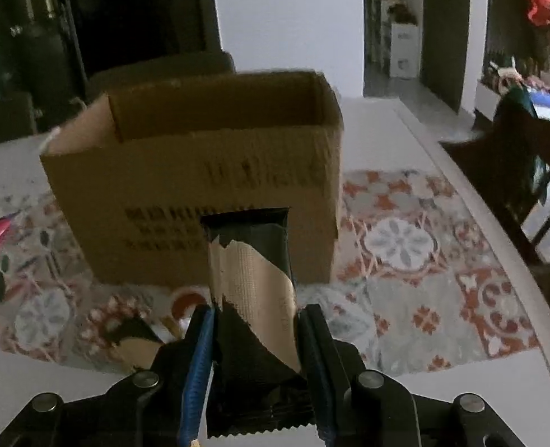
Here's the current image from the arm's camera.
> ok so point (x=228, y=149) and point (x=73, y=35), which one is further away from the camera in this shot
That would be point (x=73, y=35).
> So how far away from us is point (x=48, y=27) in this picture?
About 123 centimetres from the camera.
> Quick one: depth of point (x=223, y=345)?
It's roughly 11 centimetres from the lens.
